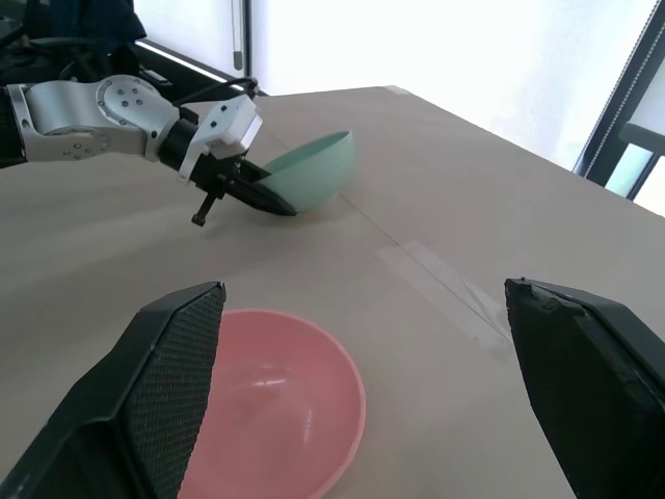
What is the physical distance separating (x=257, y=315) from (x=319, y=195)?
18.0cm

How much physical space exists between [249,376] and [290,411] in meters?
0.039

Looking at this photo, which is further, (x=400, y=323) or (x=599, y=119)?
(x=599, y=119)

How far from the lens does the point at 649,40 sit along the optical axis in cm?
74.0

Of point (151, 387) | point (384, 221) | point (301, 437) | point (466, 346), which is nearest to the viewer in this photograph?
point (151, 387)

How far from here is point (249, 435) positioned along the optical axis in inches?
10.32

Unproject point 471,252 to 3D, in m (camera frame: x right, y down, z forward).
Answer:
(0.158, 0.003, 0.450)

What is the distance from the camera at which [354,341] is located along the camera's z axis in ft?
1.088

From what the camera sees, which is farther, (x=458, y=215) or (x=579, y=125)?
(x=579, y=125)

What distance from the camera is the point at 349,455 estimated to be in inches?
9.19

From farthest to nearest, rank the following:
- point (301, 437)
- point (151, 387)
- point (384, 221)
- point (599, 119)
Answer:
point (599, 119), point (384, 221), point (301, 437), point (151, 387)

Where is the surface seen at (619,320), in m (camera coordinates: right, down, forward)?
(0.051, 0.012, 0.070)

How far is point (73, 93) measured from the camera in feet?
1.111

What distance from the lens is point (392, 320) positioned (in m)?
0.357

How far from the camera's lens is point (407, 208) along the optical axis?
50.6 cm

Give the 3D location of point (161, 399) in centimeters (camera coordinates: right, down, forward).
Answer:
(-2.7, 2.5, 6.6)

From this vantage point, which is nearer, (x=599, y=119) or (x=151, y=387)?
(x=151, y=387)

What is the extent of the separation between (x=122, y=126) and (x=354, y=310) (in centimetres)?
25.9

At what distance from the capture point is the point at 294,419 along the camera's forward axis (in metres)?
0.273

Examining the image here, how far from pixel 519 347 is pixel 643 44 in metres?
0.938

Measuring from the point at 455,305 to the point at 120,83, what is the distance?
363 millimetres

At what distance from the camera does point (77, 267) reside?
359 mm

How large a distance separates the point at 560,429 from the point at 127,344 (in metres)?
0.080
